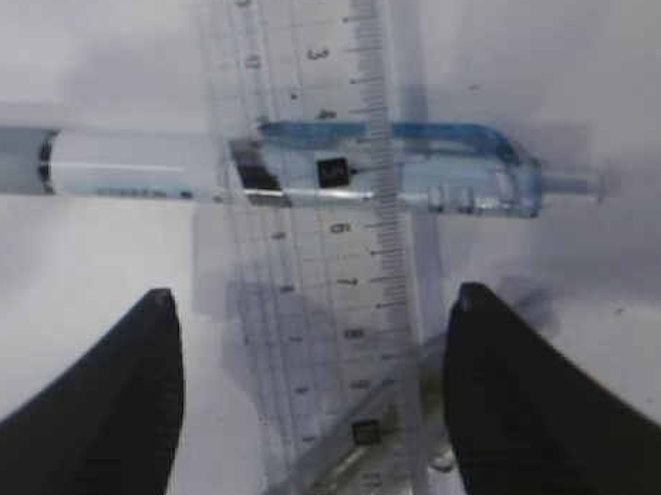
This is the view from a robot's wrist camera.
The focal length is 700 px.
hey, quick one: which side does the pale blue pen at 461,168 need to scoot toward to be centred horizontally in the picture?
left
In the camera frame, which vertical direction should the end effector take to avoid the pale blue pen at 461,168: down or up?
down
